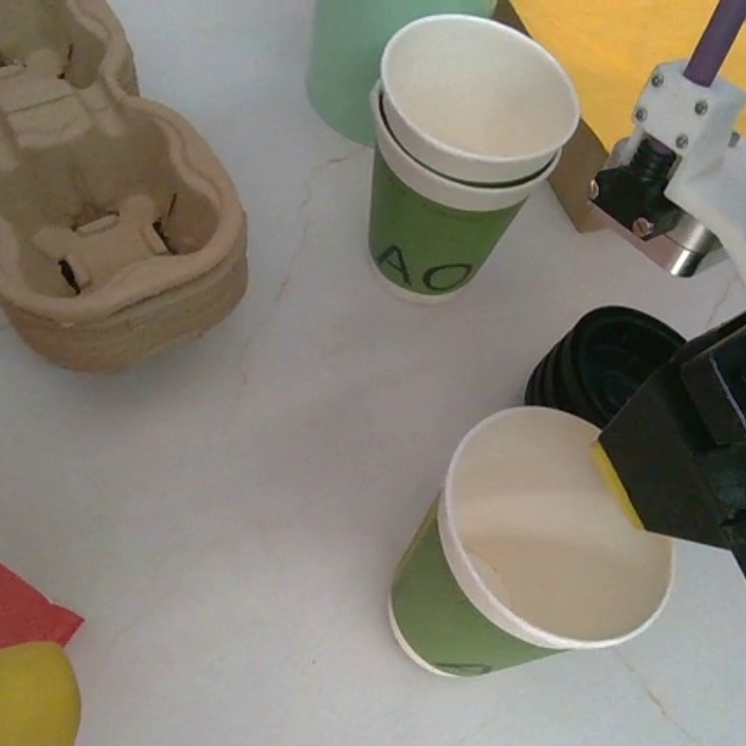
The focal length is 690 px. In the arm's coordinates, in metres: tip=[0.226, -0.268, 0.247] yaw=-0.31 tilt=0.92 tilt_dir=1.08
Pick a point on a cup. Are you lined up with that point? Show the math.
Cup: pixel (530, 545)
Spot straight below the gripper: (298, 732)
Offset right in the picture ≈ 0.088 m
Offset up in the picture ≈ 0.070 m
Picture right, in the arm's axes = (cos(yaw), sin(yaw)) = (cos(-0.31), sin(-0.31)) = (0.952, -0.305)
Picture up, in the arm's axes = (-sin(yaw), cos(yaw)) = (0.305, 0.952)
Move = offset right × picture right + offset up × picture up = 0.088 × (0.952, -0.305) + 0.070 × (0.305, 0.952) = (0.105, 0.040) m
New position = tip + move = (0.226, -0.268) + (0.105, 0.040) = (0.331, -0.228) m
Distance to move = √(0.105² + 0.040²) = 0.112 m
Lined up (within 0.02 m)? 0.112 ≥ 0.02, so no
